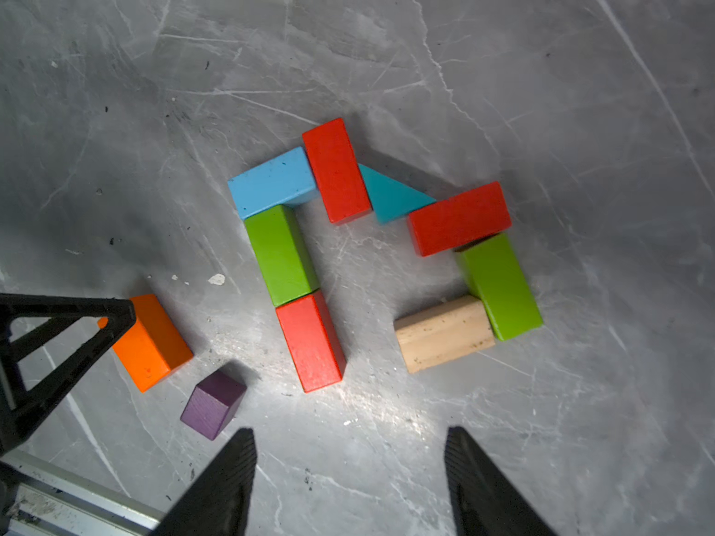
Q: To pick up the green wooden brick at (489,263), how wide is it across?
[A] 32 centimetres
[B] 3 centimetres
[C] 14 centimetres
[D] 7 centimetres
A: [B]
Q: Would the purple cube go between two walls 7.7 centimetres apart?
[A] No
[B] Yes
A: [B]
